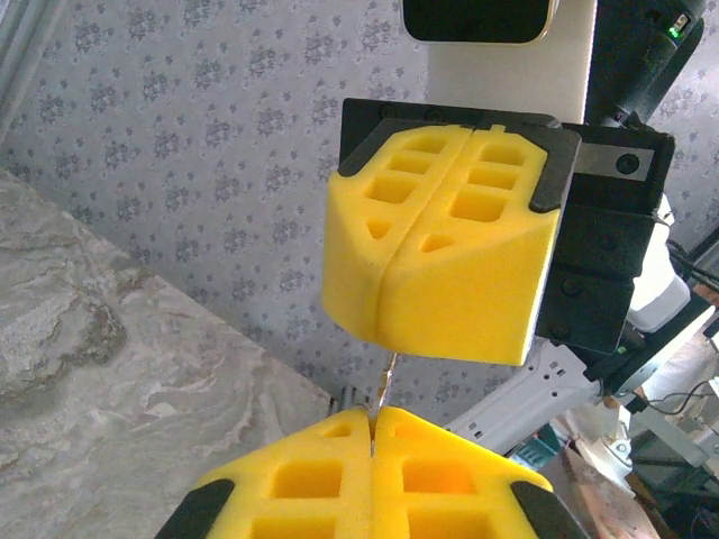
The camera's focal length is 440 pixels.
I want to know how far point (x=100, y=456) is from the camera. 40.7cm.
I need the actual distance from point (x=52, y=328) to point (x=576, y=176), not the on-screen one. 55.0cm.
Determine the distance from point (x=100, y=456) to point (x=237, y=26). 58.6cm.
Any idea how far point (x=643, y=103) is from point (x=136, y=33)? 70.7cm.
